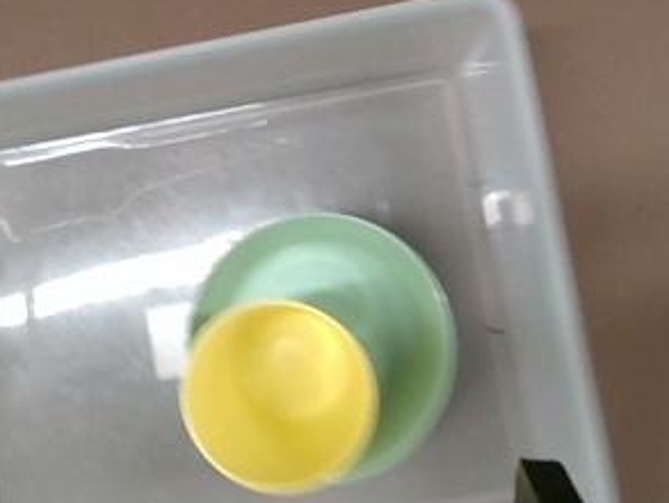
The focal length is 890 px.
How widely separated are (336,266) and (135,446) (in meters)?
0.140

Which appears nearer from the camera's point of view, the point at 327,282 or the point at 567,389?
the point at 567,389

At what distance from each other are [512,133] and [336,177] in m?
0.106

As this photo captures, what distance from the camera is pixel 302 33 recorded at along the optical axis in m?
0.350

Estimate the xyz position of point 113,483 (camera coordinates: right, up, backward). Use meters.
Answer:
(-0.111, -0.115, -0.450)

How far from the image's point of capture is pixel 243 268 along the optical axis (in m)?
0.418

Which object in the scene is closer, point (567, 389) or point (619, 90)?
point (567, 389)

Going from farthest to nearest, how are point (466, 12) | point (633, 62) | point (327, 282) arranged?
point (633, 62) → point (327, 282) → point (466, 12)

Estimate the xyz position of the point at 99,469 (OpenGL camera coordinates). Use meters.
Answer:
(-0.118, -0.109, -0.449)

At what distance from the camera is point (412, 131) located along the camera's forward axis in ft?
1.459

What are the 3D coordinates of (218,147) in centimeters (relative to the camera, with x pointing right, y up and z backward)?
(-5.9, 5.3, -44.6)

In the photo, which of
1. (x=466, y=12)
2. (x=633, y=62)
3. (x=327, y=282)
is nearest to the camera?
(x=466, y=12)

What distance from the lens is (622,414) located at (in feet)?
1.459

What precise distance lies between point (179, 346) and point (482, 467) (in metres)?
0.162

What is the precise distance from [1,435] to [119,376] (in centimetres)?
6.7

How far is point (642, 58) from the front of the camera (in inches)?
17.43

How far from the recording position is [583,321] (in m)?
0.445

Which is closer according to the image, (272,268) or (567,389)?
(567,389)

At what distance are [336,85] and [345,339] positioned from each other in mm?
142

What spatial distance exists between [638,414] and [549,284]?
5.13 inches

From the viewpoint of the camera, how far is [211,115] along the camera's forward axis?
44.5cm

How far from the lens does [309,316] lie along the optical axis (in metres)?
0.362

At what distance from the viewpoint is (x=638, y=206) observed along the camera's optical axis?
0.444 metres
